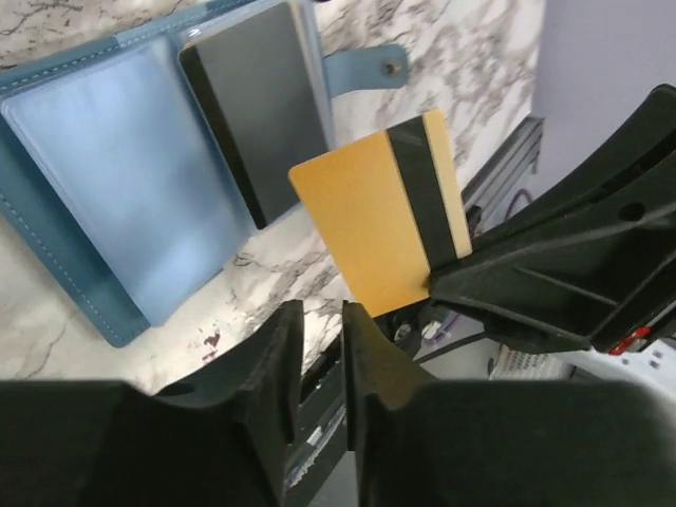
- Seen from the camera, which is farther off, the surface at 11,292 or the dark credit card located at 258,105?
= dark credit card located at 258,105
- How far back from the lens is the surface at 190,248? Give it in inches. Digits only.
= 6.8
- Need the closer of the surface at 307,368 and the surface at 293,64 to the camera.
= surface at 293,64
